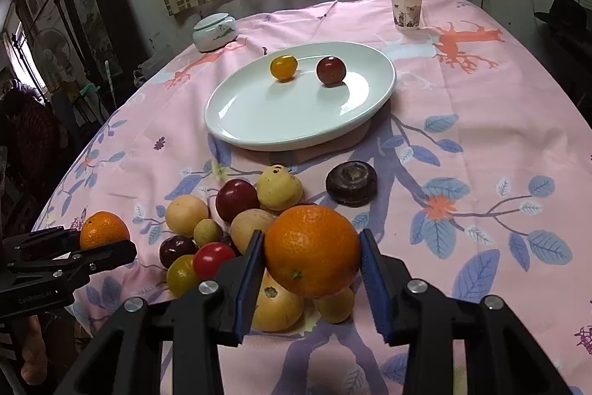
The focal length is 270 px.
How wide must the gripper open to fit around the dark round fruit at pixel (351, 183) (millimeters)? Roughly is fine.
around 44 millimetres
